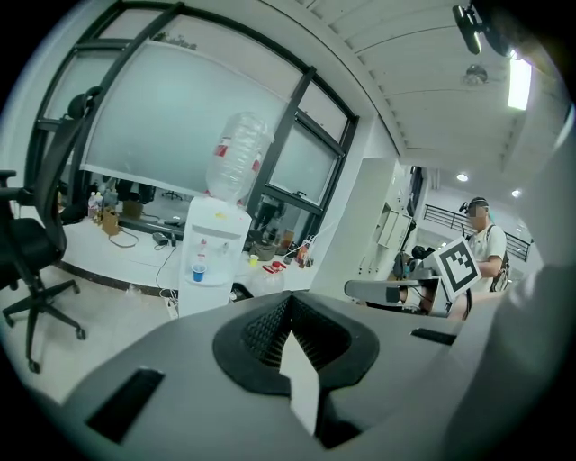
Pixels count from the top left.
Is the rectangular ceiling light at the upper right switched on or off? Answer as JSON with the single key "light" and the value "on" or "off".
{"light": "on"}
what is the distance from camera to the spot at (252, 274) minus the distance to the inverted bottle @ (238, 158)
(Unit: cm) Answer in JSON.
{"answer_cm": 51}
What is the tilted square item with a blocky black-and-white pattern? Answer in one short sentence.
It is a printed visual marker, like the ones cameras use for tracking.
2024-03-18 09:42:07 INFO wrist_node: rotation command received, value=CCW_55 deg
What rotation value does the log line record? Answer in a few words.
CCW_55 deg
Do you think the spot at (311, 145) or the spot at (247, 210) is closer to the camera? Answer in JSON.
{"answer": "spot at (247, 210)"}
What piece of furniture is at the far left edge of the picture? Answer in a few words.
A black office chair
Distance of the spot at (285, 147) relative to the inverted bottle @ (238, 158), in cm? Answer in JSON.
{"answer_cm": 90}
